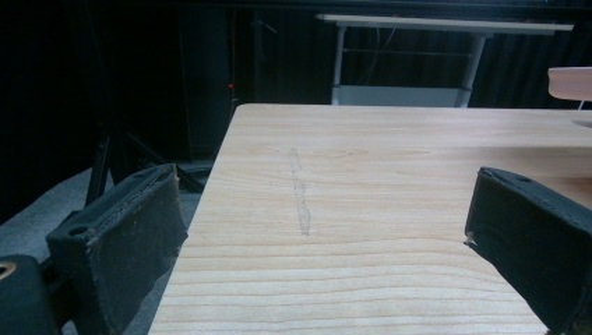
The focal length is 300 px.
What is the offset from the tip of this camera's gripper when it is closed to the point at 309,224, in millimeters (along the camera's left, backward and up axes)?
(0, -116, -35)

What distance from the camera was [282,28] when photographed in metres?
1.17

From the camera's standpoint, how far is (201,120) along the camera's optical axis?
4.257 ft

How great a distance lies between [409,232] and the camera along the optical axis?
0.22m

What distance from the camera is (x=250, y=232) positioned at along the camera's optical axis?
0.22 metres

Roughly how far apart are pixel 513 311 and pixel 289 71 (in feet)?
3.92

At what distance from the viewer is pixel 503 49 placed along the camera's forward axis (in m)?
1.41

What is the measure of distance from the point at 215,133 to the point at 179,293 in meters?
1.22

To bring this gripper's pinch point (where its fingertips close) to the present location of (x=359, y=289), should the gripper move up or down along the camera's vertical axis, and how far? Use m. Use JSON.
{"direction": "down", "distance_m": 0.064}

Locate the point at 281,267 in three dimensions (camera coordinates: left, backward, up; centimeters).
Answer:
(0.9, -19.0, -6.2)

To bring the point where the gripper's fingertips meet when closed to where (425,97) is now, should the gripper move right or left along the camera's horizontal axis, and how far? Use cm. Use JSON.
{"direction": "right", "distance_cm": 53.5}

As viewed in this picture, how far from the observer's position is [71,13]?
61.6 cm

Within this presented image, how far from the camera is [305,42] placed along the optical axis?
1.20 meters

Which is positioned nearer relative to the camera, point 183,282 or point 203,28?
point 183,282

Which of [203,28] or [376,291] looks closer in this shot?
[376,291]

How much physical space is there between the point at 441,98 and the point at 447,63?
167mm

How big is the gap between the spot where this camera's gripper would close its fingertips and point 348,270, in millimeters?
97

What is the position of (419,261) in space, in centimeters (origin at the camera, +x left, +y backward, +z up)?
(-8.1, -19.8, -6.2)

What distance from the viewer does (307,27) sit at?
46.38 inches

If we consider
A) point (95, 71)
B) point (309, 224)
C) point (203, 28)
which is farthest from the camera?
point (203, 28)

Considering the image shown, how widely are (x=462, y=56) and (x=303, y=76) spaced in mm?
694

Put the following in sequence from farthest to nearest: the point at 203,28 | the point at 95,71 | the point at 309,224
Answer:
1. the point at 203,28
2. the point at 95,71
3. the point at 309,224

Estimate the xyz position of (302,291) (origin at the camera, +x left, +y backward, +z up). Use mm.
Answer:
(-3, -174, -71)

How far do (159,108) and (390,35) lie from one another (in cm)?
99.2

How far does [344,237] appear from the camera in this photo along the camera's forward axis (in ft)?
0.71

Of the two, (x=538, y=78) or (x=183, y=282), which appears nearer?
(x=183, y=282)
